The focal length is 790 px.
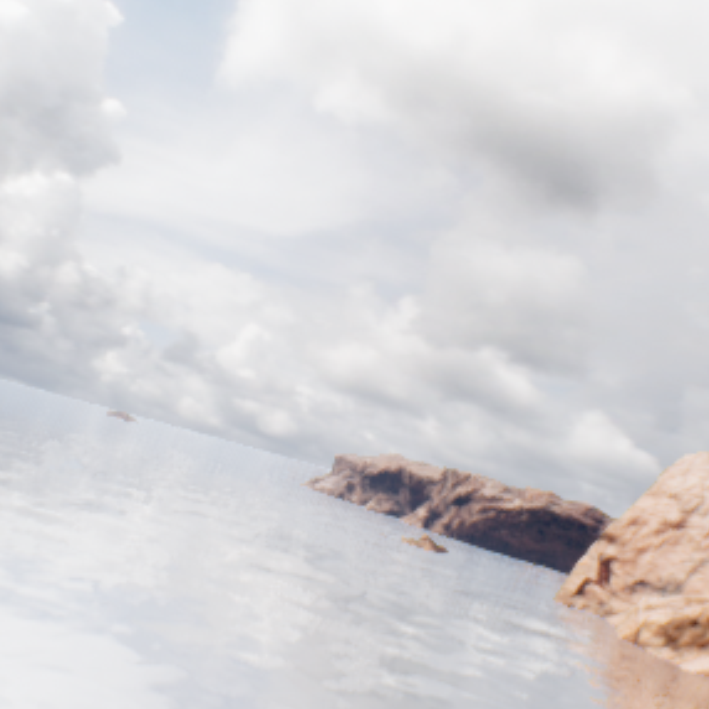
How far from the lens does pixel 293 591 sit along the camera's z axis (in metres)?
70.3

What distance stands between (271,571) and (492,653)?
20.6 meters

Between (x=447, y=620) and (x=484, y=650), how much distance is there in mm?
9111

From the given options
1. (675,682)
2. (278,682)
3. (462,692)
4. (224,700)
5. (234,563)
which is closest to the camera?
(224,700)

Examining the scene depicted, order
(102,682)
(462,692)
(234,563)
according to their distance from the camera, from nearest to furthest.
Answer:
(102,682)
(462,692)
(234,563)

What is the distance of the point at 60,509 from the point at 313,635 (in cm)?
3238

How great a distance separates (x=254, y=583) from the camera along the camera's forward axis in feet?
224

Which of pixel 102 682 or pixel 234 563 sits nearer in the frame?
pixel 102 682

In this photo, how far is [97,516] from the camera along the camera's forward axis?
7804cm

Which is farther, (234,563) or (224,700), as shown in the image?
(234,563)

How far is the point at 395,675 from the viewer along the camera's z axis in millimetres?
52809

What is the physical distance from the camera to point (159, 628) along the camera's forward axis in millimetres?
46764

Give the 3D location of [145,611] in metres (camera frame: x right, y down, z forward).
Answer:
(-13.34, 15.60, 49.49)

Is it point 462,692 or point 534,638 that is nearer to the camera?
point 462,692

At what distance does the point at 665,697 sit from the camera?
2861 inches

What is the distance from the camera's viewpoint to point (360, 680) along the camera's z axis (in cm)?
4906

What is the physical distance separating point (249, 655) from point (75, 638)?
1066cm

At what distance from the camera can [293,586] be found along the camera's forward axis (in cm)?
7230

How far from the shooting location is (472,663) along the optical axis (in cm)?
6318

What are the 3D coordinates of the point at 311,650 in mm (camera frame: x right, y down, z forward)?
(-3303, 18419, 52384)

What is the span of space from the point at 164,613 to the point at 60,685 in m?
16.7

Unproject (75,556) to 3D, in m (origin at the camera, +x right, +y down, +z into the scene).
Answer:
(-21.05, 14.76, 58.28)

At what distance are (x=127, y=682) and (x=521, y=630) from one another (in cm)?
5689
